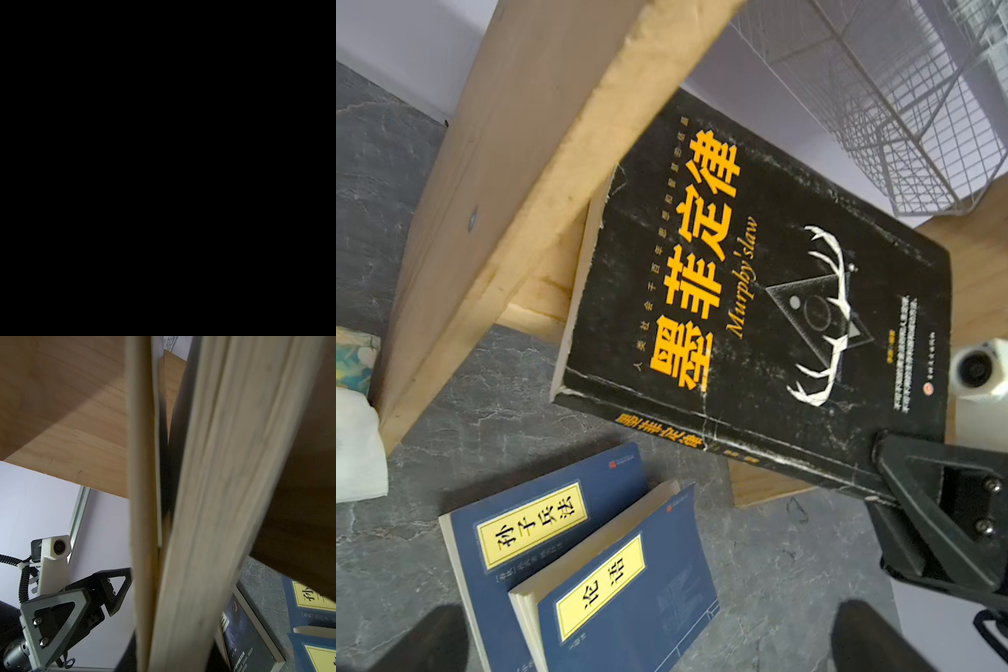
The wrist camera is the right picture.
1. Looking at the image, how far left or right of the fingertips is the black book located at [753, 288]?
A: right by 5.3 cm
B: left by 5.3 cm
A
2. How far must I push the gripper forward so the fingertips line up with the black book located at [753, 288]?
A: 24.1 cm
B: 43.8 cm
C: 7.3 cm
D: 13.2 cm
D
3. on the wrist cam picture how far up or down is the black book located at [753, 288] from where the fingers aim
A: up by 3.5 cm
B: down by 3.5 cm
A
